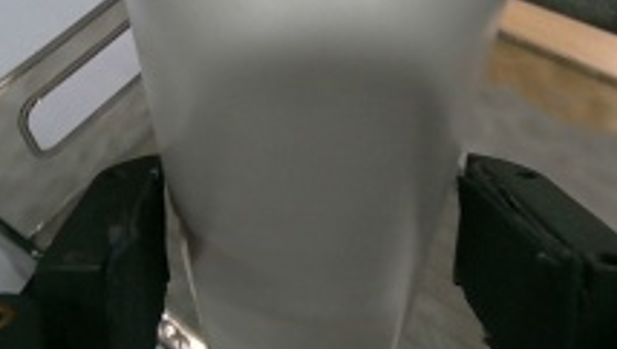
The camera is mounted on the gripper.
What is the distance between the camera and the spot at column 61, row 327?
Answer:
~2.8 inches
How far back from the lens is the spot at column 569, row 157?
Answer:
~9.3 inches
I'd like the distance from the camera to the spot at column 24, row 53.
Answer:
~12.6 inches
How far away does the spot at column 27, row 90 sit from the point where this was shot?
Answer:
~8.4 inches
Compare the depth of the spot at column 503, row 105 and the spot at column 113, row 258. Which is farther?
Answer:
the spot at column 503, row 105
